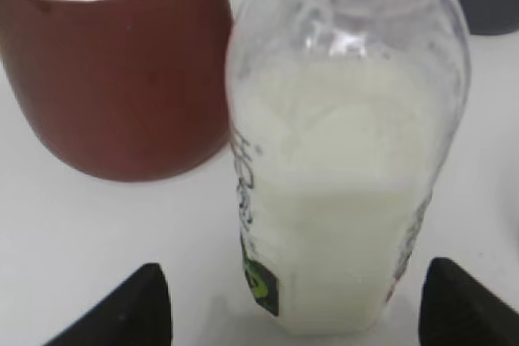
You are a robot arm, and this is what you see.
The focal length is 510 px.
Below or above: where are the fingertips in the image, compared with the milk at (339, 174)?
The fingertips appear below the milk at (339, 174) in the image.
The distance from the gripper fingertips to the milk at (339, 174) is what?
Something like 1.3 inches.
